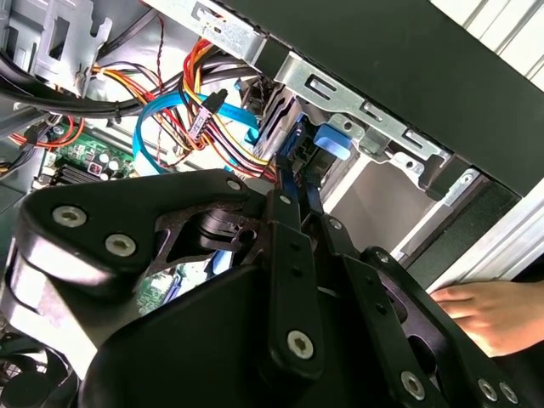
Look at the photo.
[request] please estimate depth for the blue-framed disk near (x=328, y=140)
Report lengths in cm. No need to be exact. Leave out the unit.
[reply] 15
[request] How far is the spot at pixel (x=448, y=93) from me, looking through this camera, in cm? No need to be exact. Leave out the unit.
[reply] 13
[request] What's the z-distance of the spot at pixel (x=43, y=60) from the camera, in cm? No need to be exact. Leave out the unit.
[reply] 22
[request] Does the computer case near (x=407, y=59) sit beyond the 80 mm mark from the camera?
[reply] yep
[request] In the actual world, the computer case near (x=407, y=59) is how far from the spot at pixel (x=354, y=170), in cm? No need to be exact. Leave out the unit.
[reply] 6
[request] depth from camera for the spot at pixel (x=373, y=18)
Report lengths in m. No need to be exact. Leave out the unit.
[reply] 0.11
